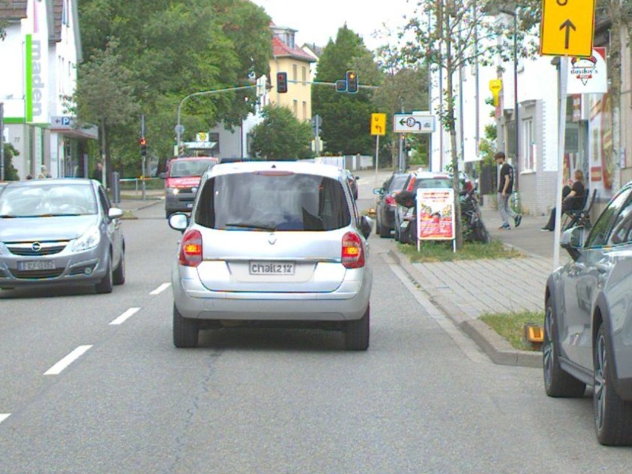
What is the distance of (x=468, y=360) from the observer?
20.7 m

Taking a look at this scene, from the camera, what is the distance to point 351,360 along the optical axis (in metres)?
20.7

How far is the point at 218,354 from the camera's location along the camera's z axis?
69.3 feet

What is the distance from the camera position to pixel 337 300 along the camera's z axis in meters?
20.3

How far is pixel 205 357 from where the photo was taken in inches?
823

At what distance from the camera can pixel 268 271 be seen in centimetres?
2033

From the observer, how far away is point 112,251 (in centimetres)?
3181
